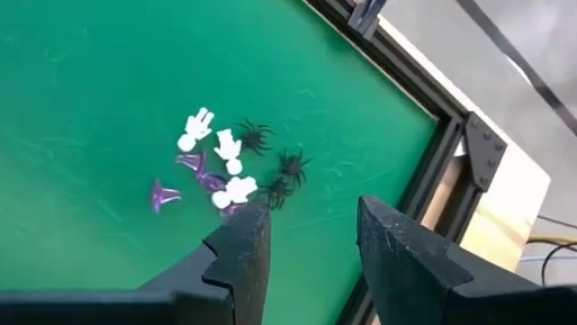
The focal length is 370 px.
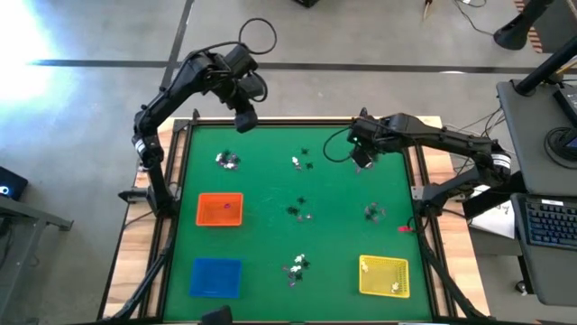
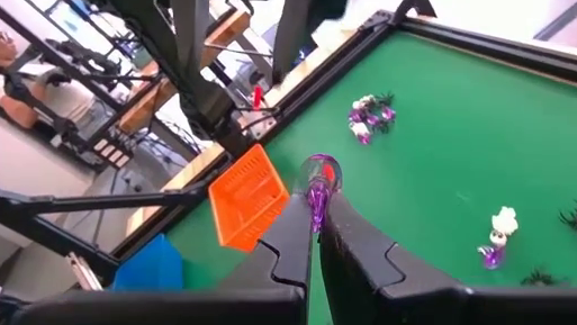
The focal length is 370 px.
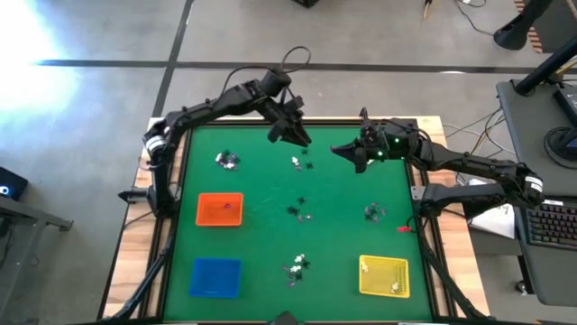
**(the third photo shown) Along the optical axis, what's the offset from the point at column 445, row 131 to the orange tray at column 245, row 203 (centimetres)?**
~16.2 cm

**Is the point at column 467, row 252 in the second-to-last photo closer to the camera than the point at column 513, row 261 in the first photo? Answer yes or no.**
yes

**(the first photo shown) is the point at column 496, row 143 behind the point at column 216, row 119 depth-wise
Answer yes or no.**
yes

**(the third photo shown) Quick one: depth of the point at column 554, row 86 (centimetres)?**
~38.7 cm

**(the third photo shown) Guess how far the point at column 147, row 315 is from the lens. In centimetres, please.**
~3.4 cm

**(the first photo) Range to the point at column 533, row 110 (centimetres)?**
~168.4 cm

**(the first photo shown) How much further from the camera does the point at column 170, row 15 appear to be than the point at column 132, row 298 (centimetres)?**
~23.9 cm

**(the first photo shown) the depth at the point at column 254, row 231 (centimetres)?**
~8.0 cm

